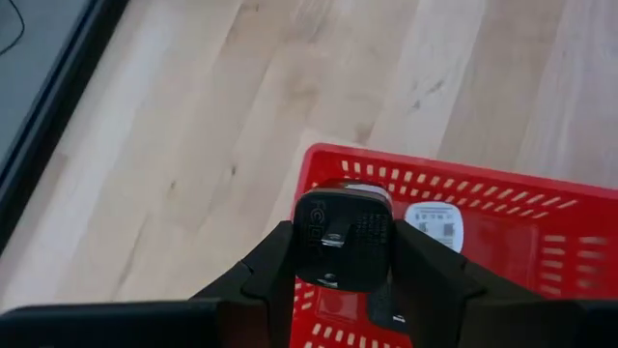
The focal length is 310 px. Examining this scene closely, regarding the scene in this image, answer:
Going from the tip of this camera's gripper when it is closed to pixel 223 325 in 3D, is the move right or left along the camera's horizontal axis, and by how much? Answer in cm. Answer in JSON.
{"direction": "left", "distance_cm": 2.2}

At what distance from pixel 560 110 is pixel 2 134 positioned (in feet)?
1.50

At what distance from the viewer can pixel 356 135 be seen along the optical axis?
0.730 feet

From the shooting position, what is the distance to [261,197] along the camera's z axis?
0.23m

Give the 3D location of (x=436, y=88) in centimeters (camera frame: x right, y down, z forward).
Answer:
(8.8, -6.2, 21.8)

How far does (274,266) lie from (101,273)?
0.23 m

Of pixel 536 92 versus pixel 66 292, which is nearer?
pixel 536 92

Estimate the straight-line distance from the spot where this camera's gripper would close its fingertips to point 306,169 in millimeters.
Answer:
61

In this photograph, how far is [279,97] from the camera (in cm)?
24.1

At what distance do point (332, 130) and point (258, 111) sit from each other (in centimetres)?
6.1

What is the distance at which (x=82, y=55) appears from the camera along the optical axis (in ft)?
0.89

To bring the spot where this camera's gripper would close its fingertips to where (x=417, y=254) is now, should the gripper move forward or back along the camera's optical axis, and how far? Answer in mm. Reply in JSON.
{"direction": "back", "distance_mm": 31}

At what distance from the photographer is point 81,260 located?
0.804ft

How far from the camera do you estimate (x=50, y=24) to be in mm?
324

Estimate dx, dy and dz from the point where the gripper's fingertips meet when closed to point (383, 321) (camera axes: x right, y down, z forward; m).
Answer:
(0.027, 0.054, 0.048)

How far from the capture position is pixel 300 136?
23.0 centimetres

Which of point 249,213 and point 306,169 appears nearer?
point 306,169

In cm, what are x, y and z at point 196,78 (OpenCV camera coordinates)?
(-9.6, -8.2, 25.9)

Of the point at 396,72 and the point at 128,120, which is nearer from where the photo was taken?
the point at 396,72

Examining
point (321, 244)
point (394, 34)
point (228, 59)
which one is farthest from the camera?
point (228, 59)

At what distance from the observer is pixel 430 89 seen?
219 mm

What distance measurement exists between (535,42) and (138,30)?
321 mm

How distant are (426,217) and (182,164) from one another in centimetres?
18.3

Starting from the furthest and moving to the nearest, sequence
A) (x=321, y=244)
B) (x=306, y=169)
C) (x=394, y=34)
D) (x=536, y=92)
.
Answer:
(x=394, y=34) > (x=536, y=92) > (x=306, y=169) > (x=321, y=244)

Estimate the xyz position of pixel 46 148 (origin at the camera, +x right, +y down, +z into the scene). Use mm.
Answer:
(-232, -25, 271)

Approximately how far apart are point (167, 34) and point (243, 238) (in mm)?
194

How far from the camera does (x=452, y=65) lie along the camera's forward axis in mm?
219
